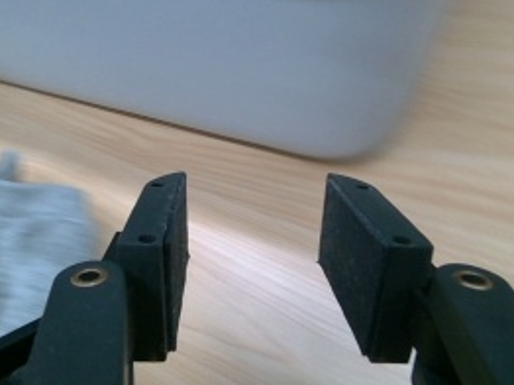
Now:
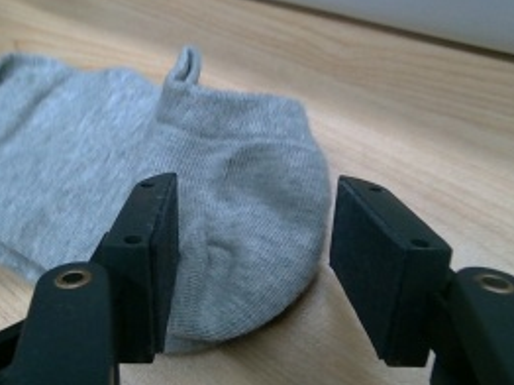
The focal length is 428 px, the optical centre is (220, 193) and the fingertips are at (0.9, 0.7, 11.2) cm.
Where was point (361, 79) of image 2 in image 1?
[156, 167]
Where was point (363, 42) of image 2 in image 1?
[165, 138]
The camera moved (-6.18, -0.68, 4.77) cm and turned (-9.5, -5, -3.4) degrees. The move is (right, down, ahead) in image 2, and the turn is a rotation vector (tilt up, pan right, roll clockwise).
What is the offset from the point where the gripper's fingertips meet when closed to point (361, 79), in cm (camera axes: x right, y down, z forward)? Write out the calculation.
Match in image 1: (156, 167)
Lens distortion: small
Without the rotation = (156, 167) rotated by (9.5, 5, 3.4) degrees = (197, 92)
Shift in x = 197 − 361 = -164 px
Pixels from centre = 197 − 220 = -23 px
Depth = (focal length × move right − pixels from centre × move ahead) ÷ shift = (428 × (-6.18) − (-23) × 4.77) ÷ (-164) = (-2645.04 − (-109.71)) ÷ (-164) = -2535.33 ÷ (-164) = 15.5 cm
Right of the camera = (x − centre x) × depth ÷ focal length = (361 − 220) × 15.5 ÷ 428 = 5.1 cm
Down from the camera = (y − centre y) × depth ÷ focal length = (79 − 193) × 15.5 ÷ 428 = -4.1 cm
Offset = (right, down, depth) − fingertips = (5.1, -4.1, 15.5) − (0.9, 0.7, 11.2) = (4.2, -4.8, 4.3) cm
Between the fingers? no
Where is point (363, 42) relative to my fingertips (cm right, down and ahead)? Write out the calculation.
Match in image 1: (165, 138)
Lens distortion: small
Without the rotation = (165, 138) rotated by (9.5, 5, 3.4) degrees = (207, 62)
Shift in x = 207 − 363 = -156 px
Pixels from centre = 207 − 220 = -13 px
Depth = (focal length × move right − pixels from centre × move ahead) ÷ shift = (428 × (-6.18) − (-13) × 4.77) ÷ (-156) = (-2645.04 − (-62.01)) ÷ (-156) = -2583.03 ÷ (-156) = 16.6 cm
Right of the camera = (x − centre x) × depth ÷ focal length = (363 − 220) × 16.6 ÷ 428 = 5.5 cm
Down from the camera = (y − centre y) × depth ÷ focal length = (42 − 193) × 16.6 ÷ 428 = -5.9 cm
Offset = (right, down, depth) − fingertips = (5.5, -5.9, 16.6) − (0.9, 0.7, 11.2) = (4.6, -6.6, 5.4) cm
Between the fingers? no
